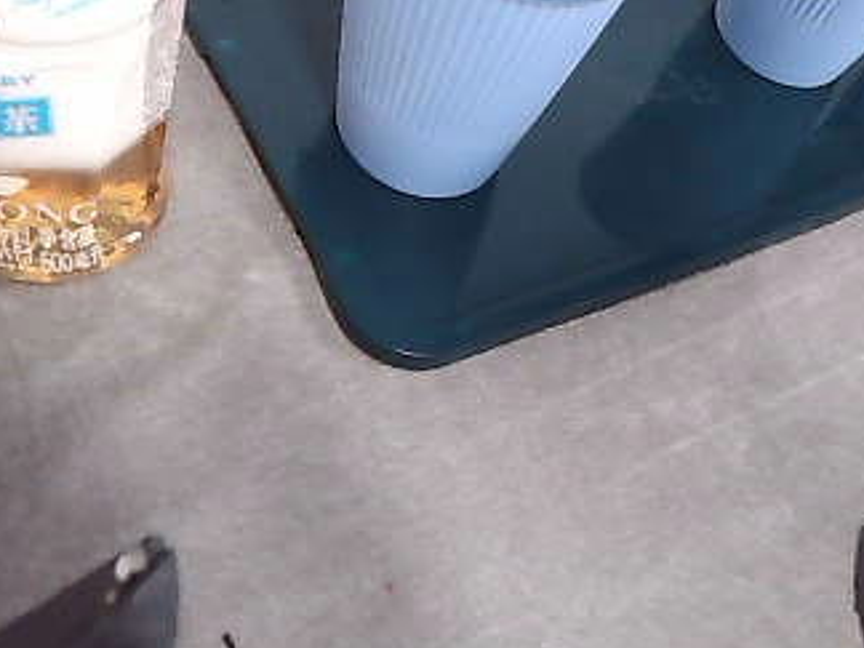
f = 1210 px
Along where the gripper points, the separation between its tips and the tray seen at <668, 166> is 30.0cm.
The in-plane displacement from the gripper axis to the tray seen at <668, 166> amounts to 5.1cm right and 4.0cm down.
